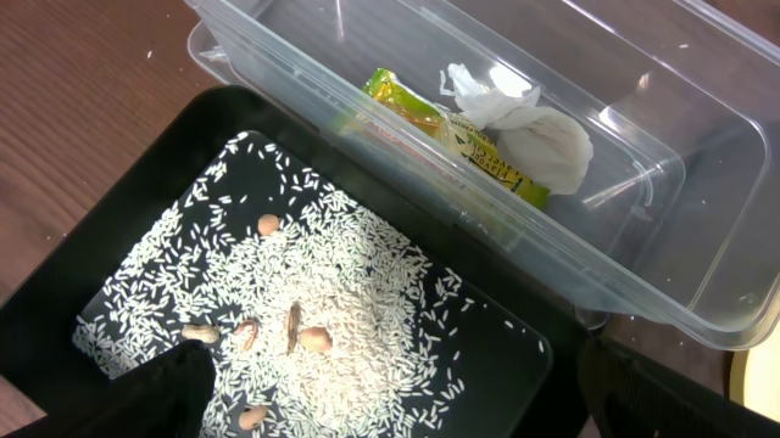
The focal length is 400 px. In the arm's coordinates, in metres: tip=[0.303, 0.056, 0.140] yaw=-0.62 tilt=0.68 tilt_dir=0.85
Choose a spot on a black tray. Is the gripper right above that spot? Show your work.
Black tray: at (44, 366)
Spot straight below the gripper: (371, 329)
Offset right in the image ≈ -0.174 m
Offset up in the image ≈ -0.019 m
Image right, in the arm's axes = (cos(yaw), sin(yaw)) = (cos(-0.62), sin(-0.62)) = (0.814, -0.581)
Image up, in the arm's axes = (-sin(yaw), cos(yaw)) = (0.581, 0.814)
Move = offset right × image right + offset up × image up = -0.174 × (0.814, -0.581) + (-0.019) × (0.581, 0.814) = (-0.153, 0.086) m
Target = tip + move = (0.303, 0.056) + (-0.153, 0.086) = (0.150, 0.142) m
Length of the move = √((-0.153)² + 0.086²) = 0.176 m
Lined up (within 0.02 m)? 0.176 ≥ 0.02, so no
